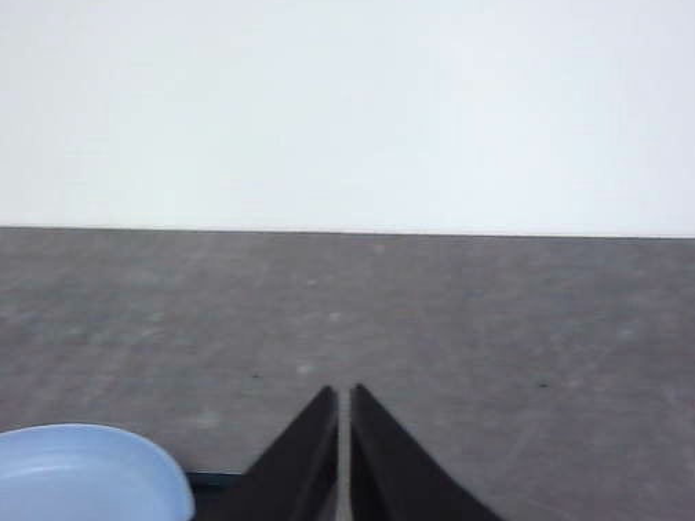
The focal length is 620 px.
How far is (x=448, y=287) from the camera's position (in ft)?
2.052

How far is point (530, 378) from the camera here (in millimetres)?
494

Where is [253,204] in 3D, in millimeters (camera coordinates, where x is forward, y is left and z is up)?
(741, 113, 67)

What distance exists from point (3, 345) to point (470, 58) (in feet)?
1.724

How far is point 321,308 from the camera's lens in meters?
0.589

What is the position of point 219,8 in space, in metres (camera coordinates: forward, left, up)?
(0.648, 0.133, 0.262)

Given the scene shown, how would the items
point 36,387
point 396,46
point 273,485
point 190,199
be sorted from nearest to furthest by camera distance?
point 273,485 → point 36,387 → point 396,46 → point 190,199

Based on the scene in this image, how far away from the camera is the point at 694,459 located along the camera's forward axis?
1.364 feet

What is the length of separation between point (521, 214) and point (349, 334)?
0.967ft

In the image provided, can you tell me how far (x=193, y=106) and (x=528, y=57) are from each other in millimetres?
365

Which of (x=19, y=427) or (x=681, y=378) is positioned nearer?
(x=19, y=427)

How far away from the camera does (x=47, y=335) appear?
0.550 metres

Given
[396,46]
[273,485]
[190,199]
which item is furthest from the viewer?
[190,199]

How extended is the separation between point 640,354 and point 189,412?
1.200 feet

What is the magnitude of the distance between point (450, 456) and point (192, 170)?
46.3cm

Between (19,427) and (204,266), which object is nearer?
(19,427)

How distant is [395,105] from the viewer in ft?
2.237

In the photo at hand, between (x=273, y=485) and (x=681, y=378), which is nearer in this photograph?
(x=273, y=485)

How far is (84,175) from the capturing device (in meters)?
0.737

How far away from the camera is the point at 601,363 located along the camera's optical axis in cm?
51.3

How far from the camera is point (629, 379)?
19.36 inches

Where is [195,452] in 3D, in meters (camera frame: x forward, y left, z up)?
(0.421, 0.103, -0.129)

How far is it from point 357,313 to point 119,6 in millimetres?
409
